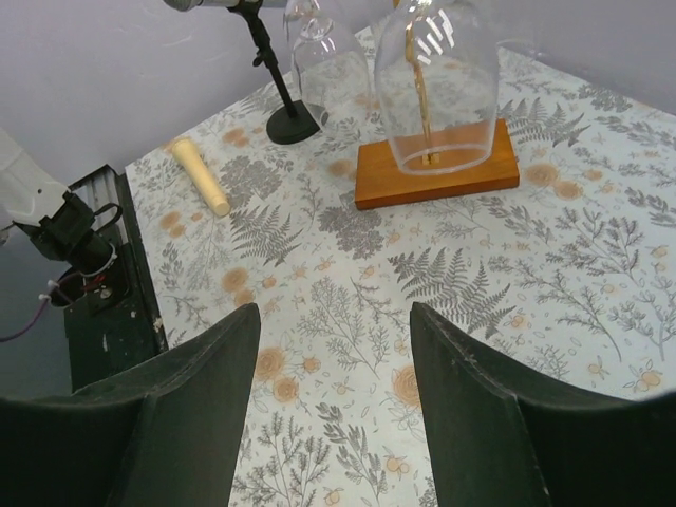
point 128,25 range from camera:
0.75 metres.
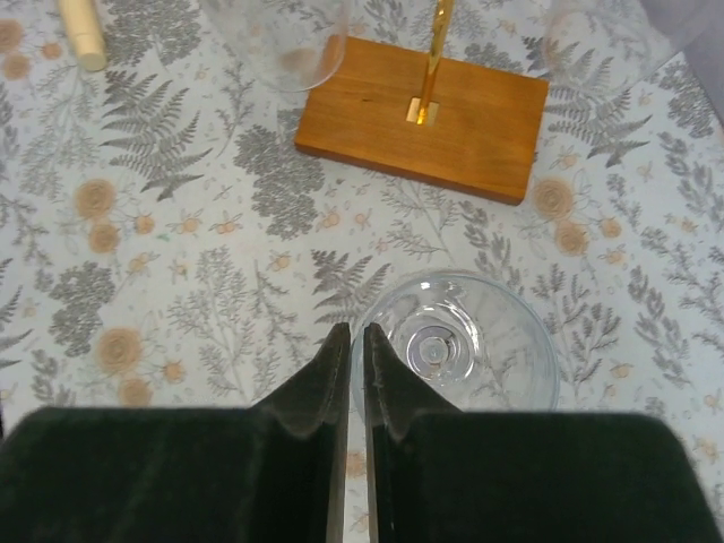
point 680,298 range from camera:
0.38 metres.
